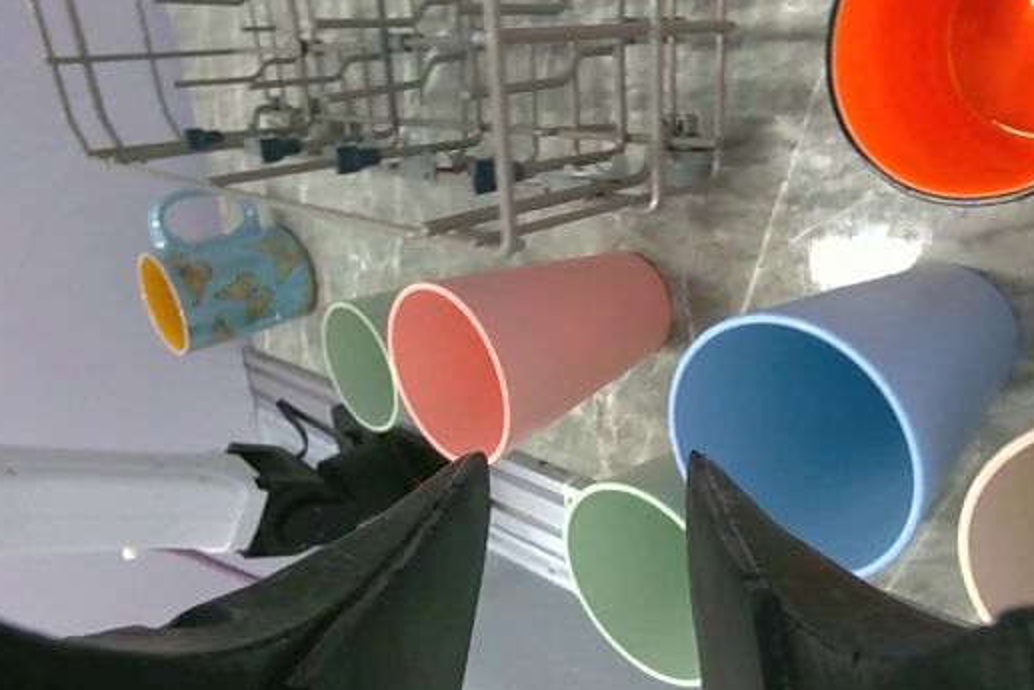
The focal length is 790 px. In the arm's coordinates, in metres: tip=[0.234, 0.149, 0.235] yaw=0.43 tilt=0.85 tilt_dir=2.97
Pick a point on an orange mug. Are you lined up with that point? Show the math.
Orange mug: pixel (1017, 33)
Spot straight below the gripper: (848, 328)
Gap right in the image ≈ -0.008 m, after correcting for the viewing angle (in raw pixels, the point is right of the landing spot)
Gap up in the image ≈ 0.073 m
Image right, in the arm's axes = (cos(yaw), sin(yaw)) = (cos(0.43), sin(0.43)) = (0.909, 0.417)
Image up, in the arm's axes = (-sin(yaw), cos(yaw)) = (-0.417, 0.909)
Move = gap right × image right + gap up × image up = -0.008 × (0.909, 0.417) + 0.073 × (-0.417, 0.909) = (-0.038, 0.063) m
New position = tip + move = (0.234, 0.149) + (-0.038, 0.063) = (0.196, 0.212) m
Distance to move = √((-0.038)² + 0.063²) = 0.074 m
Lined up (within 0.02 m)? 0.074 ≥ 0.02, so no
